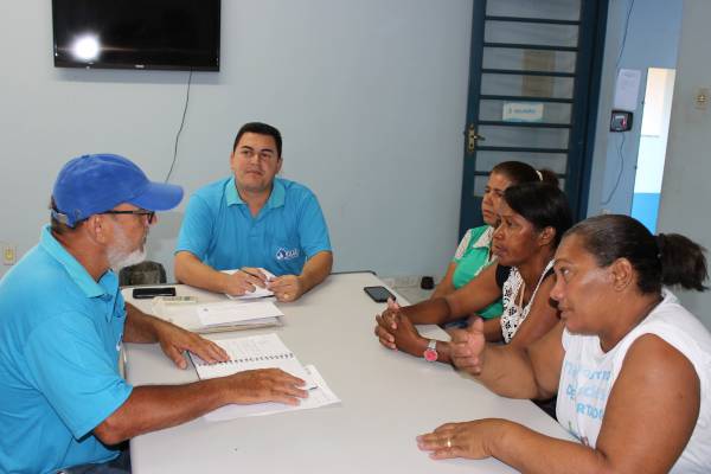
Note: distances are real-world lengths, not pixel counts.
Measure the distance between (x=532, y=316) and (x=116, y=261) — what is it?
3.89 ft

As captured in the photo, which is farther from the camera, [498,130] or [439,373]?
[498,130]

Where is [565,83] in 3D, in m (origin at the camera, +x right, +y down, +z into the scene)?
(1.50, -1.10, 4.71)

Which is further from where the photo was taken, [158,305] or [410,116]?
[410,116]

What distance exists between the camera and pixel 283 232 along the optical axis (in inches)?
115

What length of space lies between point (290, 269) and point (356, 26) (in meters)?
1.99

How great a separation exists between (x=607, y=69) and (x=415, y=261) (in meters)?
1.94

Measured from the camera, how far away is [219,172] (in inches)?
165

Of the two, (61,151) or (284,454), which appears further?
(61,151)

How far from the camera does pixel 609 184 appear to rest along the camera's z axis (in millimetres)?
5898

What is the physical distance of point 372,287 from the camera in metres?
2.56

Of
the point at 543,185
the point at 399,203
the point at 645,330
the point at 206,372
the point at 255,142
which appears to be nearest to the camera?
the point at 645,330

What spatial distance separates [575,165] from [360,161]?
156cm

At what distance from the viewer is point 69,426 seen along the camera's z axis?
138cm

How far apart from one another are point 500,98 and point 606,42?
889 mm

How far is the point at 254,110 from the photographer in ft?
13.7

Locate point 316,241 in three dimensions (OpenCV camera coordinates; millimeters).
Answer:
(-168, 18, 2883)

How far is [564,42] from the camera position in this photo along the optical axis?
4633mm

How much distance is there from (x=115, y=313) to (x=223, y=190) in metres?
1.20

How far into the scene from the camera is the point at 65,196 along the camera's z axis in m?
1.50

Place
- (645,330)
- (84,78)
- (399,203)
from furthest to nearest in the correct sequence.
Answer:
(399,203) > (84,78) > (645,330)

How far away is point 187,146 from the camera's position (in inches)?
162

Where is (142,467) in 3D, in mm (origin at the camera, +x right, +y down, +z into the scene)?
(-421, 457, 1307)
